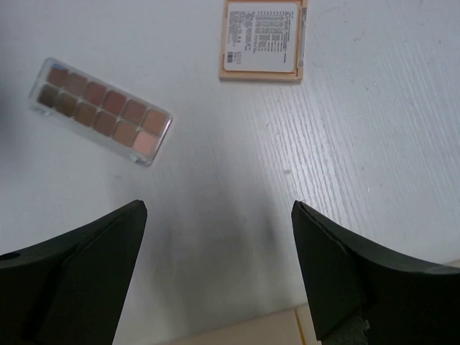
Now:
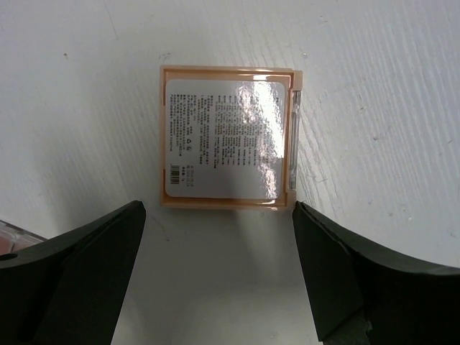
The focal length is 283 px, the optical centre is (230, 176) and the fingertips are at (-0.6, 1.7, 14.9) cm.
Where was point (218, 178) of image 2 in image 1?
[256, 59]
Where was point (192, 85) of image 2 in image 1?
[243, 5]
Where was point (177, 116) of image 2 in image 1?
[233, 23]
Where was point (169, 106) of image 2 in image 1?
[229, 17]
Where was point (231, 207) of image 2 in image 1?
[262, 76]
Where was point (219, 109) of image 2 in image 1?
[258, 19]
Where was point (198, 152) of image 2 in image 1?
[244, 43]
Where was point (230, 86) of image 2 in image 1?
[264, 6]
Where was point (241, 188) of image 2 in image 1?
[269, 65]
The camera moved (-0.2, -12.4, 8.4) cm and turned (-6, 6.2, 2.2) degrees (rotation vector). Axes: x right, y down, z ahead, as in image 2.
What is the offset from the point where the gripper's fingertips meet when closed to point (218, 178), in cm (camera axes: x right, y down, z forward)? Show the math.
Match in image 1: (256, 59)
Lens distortion: small
With the camera's turn undone = (256, 59) rotated by (6, -6.2, -2.2) degrees = (221, 23)
Disparity in y = 23 − 178 = -155 px
Pixels from centre = 23 − 176 = -153 px
Depth = (focal length × move down − pixels from centre × move ahead) ÷ disparity = (283 × (-12.4) − (-153) × 8.4) ÷ (-155) = (-3509.2 − (-1285.2)) ÷ (-155) = -2224 ÷ (-155) = 14.3 cm
Right of the camera = (x − centre x) × depth ÷ focal length = (218 − 230) × 14.3 ÷ 283 = -0.6 cm
Down from the camera = (y − centre y) × depth ÷ focal length = (178 − 176) × 14.3 ÷ 283 = 0.1 cm
Offset = (right, down, depth) − fingertips = (-0.6, 0.1, 14.3) − (-0.6, 1.7, 14.9) = (0.0, -1.6, -0.6) cm
Between the fingers? maybe
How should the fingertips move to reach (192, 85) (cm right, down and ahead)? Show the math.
Match in image 1: (243, 5)
Lens distortion: small
With the camera's turn undone = (243, 5) rotated by (6, -6.2, -2.2) degrees = (204, -39)
Disparity in y = -39 − 85 = -124 px
Pixels from centre = -39 − 176 = -215 px
Depth = (focal length × move down − pixels from centre × move ahead) ÷ disparity = (283 × (-12.4) − (-215) × 8.4) ÷ (-124) = (-3509.2 − (-1806)) ÷ (-124) = -1703.2 ÷ (-124) = 13.7 cm
Right of the camera = (x − centre x) × depth ÷ focal length = (192 − 230) × 13.7 ÷ 283 = -1.8 cm
Down from the camera = (y − centre y) × depth ÷ focal length = (85 − 176) × 13.7 ÷ 283 = -4.4 cm
Offset = (right, down, depth) − fingertips = (-1.8, -4.4, 13.7) − (-0.6, 1.7, 14.9) = (-1.2, -6.1, -1.2) cm
Between the fingers? no
